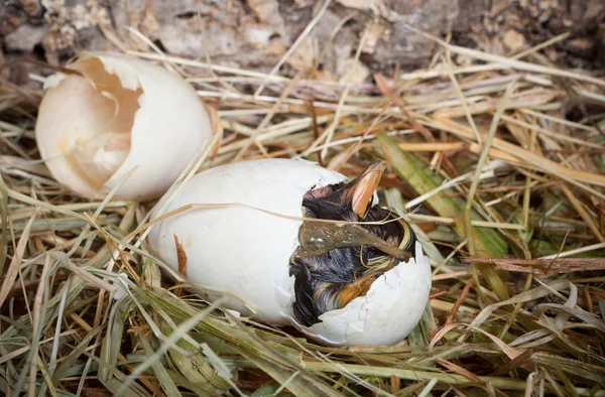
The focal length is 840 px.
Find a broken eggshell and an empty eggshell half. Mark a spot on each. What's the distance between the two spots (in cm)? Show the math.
Broken eggshell: pixel (269, 248), depth ≈ 17.8 cm
Empty eggshell half: pixel (120, 127), depth ≈ 22.6 cm
Difference in the image plane ≈ 5.2 cm
Depth difference = 22.6 − 17.8 = 4.8 cm
Straight-line distance = √(difference in the image plane² + depth difference²) = √(5.2² + 4.8²) = 7.1 cm
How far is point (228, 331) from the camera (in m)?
0.176
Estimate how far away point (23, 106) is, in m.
0.242
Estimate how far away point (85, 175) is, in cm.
22.1
